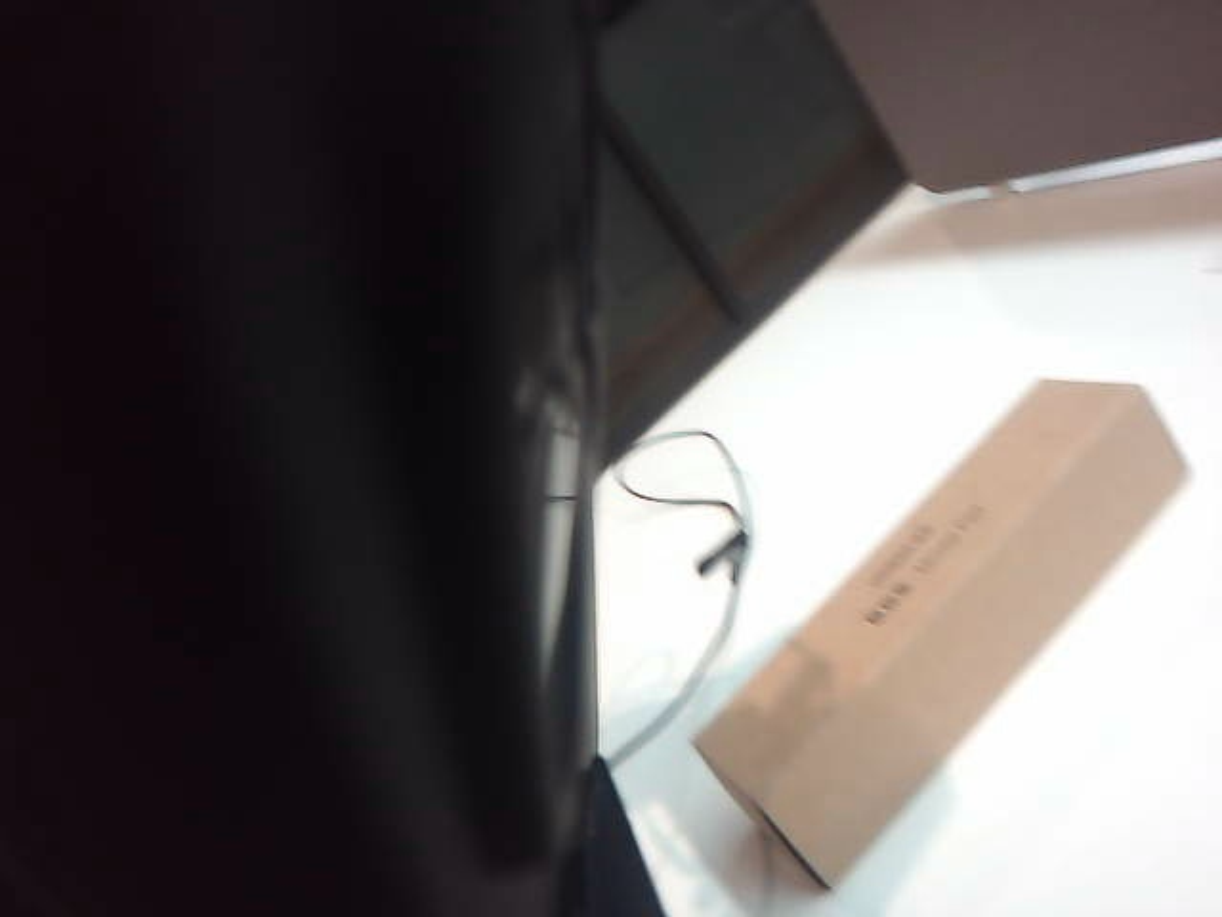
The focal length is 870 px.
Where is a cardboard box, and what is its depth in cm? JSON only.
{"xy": [837, 730], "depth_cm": 39.8}
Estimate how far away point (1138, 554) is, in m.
0.449
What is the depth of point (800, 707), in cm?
41.5
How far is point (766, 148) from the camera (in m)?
3.151
